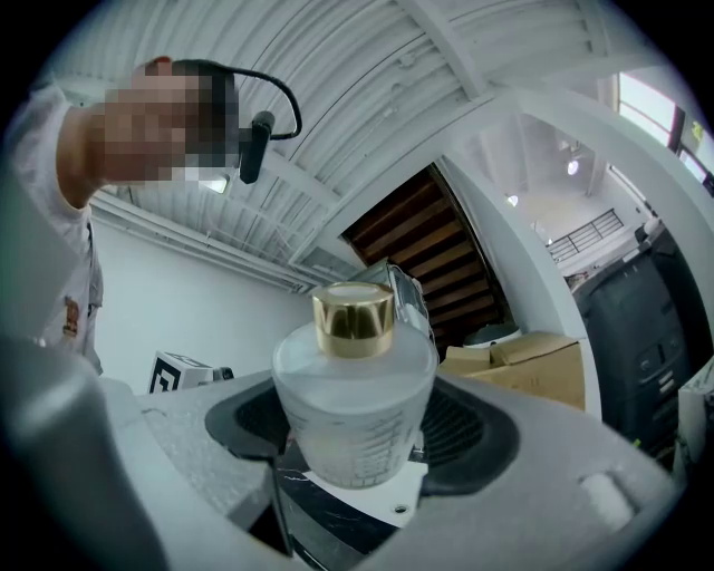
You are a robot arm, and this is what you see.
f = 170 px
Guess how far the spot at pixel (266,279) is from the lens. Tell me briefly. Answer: About 2.41 m.
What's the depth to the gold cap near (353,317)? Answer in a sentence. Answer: The depth is 0.07 m.
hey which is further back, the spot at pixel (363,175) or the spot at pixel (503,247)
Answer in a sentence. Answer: The spot at pixel (363,175) sits farther back.
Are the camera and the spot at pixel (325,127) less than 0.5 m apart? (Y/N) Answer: N.
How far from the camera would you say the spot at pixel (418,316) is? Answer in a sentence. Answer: The camera is 1.22 m from the spot at pixel (418,316).
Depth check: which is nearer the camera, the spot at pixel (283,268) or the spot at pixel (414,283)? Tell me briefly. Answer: The spot at pixel (414,283).
